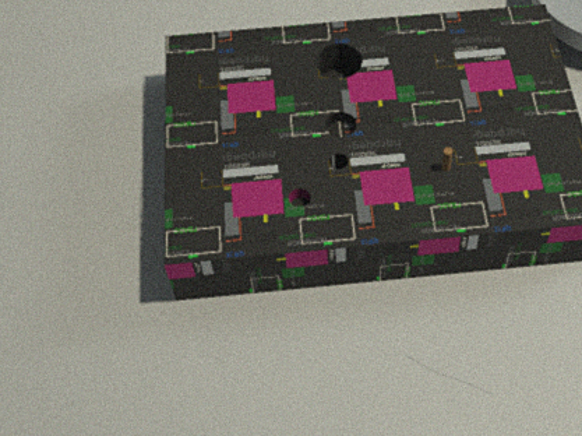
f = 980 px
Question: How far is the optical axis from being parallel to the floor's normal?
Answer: 32°

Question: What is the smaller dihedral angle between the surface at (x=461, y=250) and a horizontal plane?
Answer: 90°

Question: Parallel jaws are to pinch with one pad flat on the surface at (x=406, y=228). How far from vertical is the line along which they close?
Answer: 0°

